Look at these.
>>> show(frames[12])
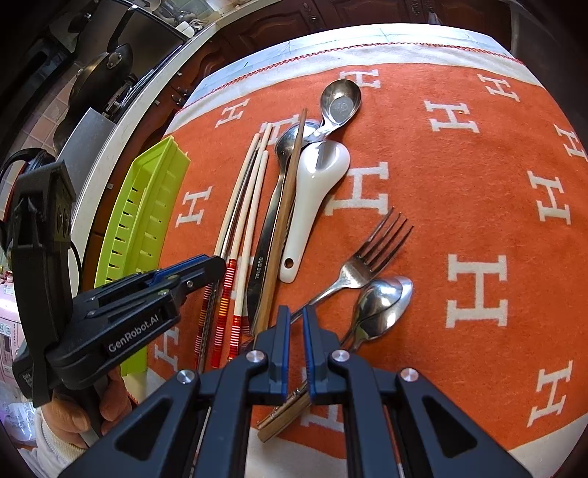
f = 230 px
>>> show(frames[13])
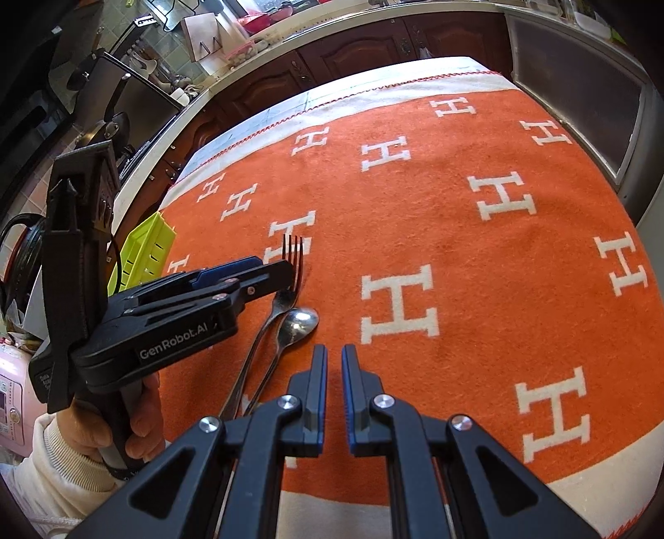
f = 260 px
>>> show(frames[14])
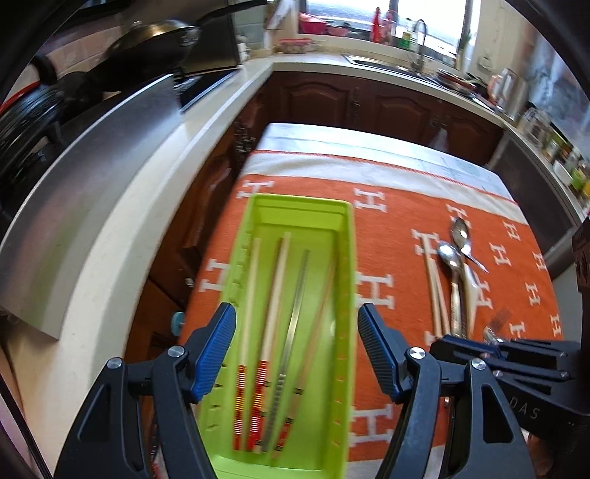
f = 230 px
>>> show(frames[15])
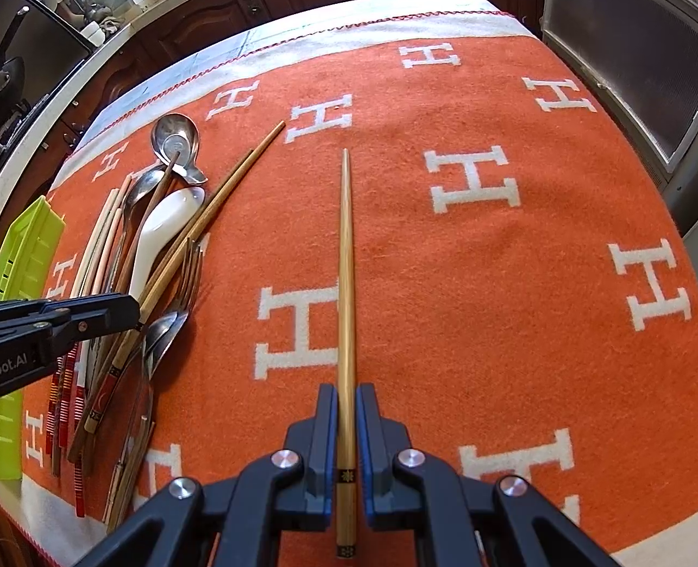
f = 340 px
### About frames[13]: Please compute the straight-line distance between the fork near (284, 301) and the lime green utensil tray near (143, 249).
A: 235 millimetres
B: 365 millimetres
A

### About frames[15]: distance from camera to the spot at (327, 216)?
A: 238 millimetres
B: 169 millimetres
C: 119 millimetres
B

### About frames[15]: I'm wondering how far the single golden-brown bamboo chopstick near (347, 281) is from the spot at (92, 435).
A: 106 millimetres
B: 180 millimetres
B

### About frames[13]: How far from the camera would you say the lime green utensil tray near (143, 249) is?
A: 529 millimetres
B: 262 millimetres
B

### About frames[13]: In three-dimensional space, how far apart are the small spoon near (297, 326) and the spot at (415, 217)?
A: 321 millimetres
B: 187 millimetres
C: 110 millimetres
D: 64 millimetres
C

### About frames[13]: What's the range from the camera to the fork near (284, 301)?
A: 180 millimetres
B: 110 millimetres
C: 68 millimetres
A

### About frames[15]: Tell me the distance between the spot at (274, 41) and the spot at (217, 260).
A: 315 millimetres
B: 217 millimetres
A

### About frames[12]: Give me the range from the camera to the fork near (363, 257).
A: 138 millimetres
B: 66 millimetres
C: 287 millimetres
A

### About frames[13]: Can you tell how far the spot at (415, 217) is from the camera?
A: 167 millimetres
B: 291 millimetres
A

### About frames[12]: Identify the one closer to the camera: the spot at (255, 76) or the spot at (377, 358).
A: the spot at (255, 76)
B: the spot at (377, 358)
B

